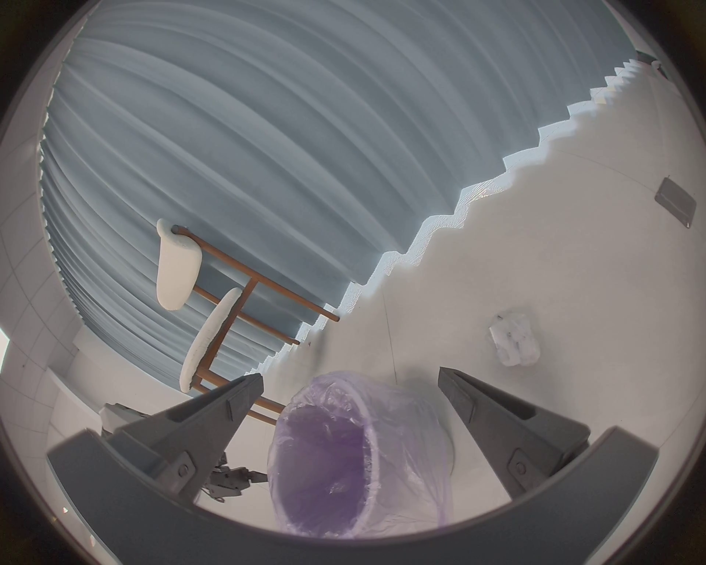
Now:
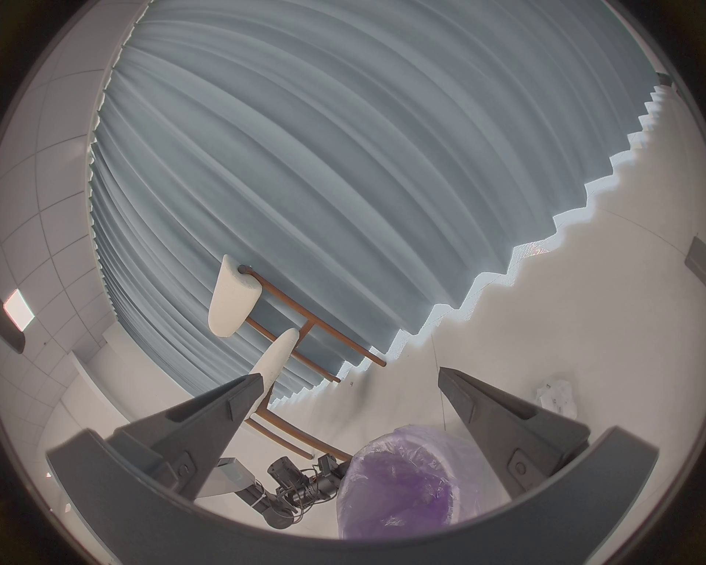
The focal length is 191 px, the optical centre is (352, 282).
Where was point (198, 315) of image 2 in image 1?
[150, 294]
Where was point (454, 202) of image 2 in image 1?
[390, 138]
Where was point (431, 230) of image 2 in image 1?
[370, 171]
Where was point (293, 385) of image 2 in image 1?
[255, 354]
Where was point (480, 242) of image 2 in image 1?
[423, 181]
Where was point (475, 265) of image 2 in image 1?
[420, 207]
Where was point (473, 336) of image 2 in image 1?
[421, 279]
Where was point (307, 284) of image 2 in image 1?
[247, 240]
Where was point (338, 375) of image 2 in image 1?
[297, 338]
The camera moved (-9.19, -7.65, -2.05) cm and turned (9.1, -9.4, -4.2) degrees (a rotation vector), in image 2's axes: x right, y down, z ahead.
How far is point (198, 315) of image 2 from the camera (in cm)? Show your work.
Same point in image 1: (150, 294)
Lens distortion: too large to triangulate
Depth ≈ 97.9 cm
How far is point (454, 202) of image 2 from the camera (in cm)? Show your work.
Same point in image 1: (390, 138)
Lens distortion: too large to triangulate
Depth ≈ 49.3 cm
